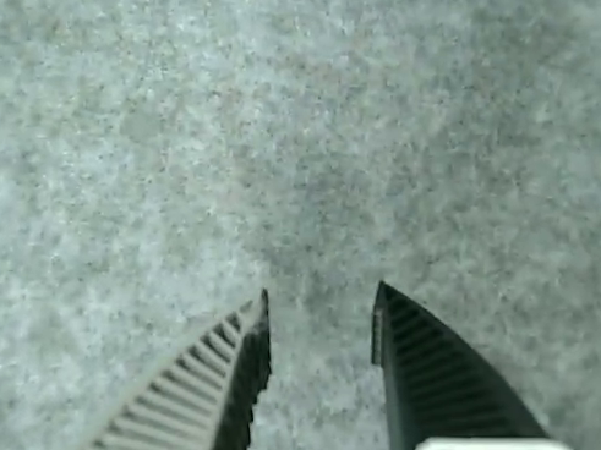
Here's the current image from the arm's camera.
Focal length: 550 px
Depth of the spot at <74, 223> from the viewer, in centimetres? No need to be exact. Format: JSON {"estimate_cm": 14}
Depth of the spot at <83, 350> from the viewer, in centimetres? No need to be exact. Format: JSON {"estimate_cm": 14}
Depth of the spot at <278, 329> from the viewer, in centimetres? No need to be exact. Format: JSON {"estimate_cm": 14}
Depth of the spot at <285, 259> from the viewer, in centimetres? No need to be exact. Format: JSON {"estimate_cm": 14}
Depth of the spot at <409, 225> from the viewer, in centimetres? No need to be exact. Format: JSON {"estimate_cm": 14}
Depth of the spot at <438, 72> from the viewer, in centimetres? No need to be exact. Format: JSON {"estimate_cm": 14}
